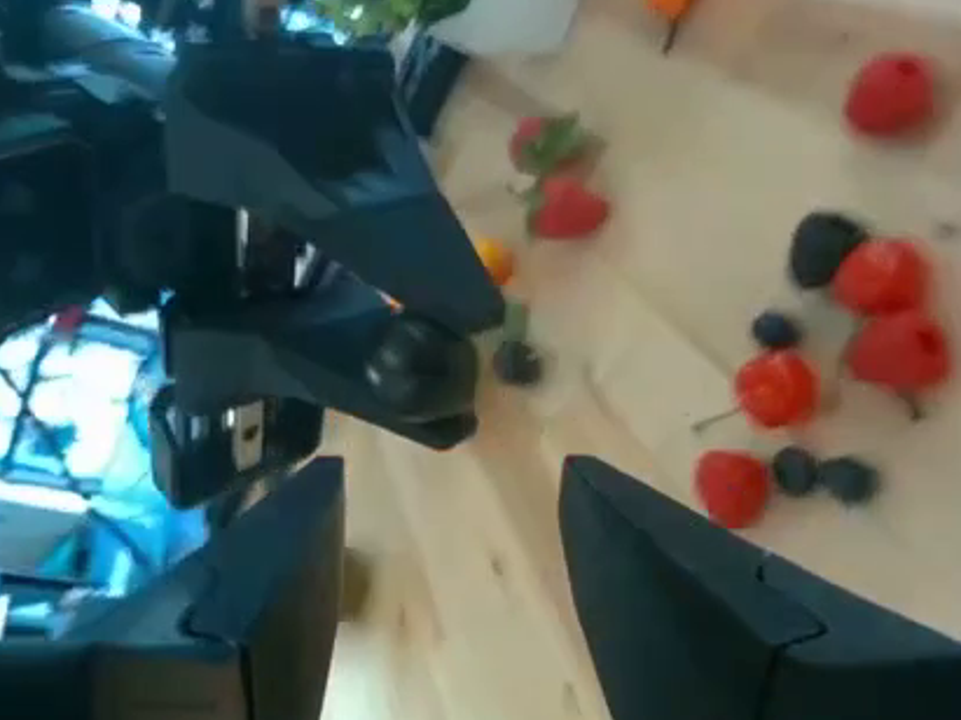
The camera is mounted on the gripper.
### Does the strawberry located at x=569, y=213 have a width larger than 1.5 centimeters? Answer yes or no.
yes

### What is the distance between the camera and the round dark berry located at x=517, y=363? Tell me briefly.
Around 37.3 centimeters.

### Determine whether the small dark berry located at x=849, y=478 or the strawberry located at x=569, y=213 is closer to the camera. Answer in a sentence.
The nearer one is the small dark berry.

